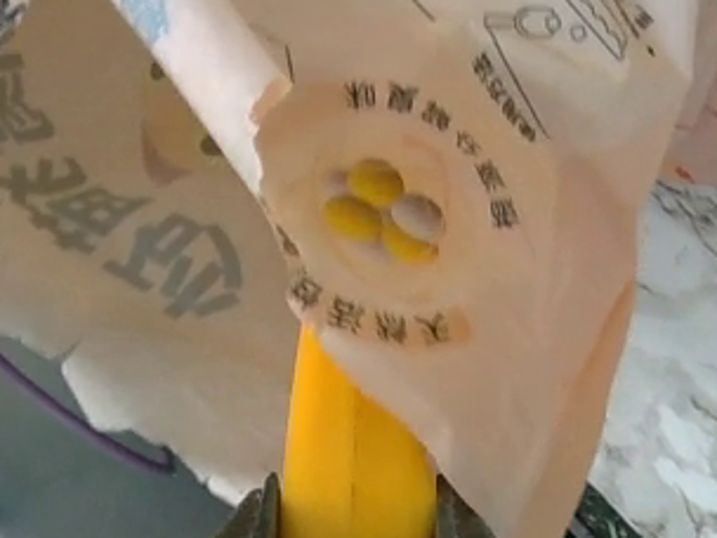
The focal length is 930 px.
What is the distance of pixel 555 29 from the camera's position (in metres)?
0.164

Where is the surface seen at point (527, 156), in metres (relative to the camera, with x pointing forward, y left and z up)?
(0.158, -0.028, 0.019)

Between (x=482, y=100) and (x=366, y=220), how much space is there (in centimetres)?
3.2

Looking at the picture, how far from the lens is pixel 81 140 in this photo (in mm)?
183

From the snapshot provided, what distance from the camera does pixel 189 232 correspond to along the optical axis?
0.632 ft

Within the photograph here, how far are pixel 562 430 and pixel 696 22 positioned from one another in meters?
0.083

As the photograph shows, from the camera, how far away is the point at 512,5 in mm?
162

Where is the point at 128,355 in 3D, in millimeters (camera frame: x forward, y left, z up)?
(183, 45, -17)

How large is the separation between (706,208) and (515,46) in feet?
0.488

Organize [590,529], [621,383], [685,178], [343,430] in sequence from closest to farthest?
[343,430] → [685,178] → [621,383] → [590,529]

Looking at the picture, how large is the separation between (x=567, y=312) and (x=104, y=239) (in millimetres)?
91

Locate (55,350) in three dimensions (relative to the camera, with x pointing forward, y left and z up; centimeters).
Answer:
(17.7, 5.7, -1.6)

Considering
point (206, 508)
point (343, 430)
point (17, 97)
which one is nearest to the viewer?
point (343, 430)

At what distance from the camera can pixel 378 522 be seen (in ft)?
0.390

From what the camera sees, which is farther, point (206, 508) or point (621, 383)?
point (206, 508)

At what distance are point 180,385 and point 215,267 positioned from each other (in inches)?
1.01

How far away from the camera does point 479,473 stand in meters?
0.137

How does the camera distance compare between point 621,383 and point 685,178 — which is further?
point 621,383

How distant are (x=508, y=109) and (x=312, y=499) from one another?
75 millimetres

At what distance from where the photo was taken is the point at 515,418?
5.68 inches

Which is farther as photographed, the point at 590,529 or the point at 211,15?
the point at 590,529

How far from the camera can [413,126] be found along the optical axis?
14.8cm

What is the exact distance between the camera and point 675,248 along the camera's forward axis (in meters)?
0.296
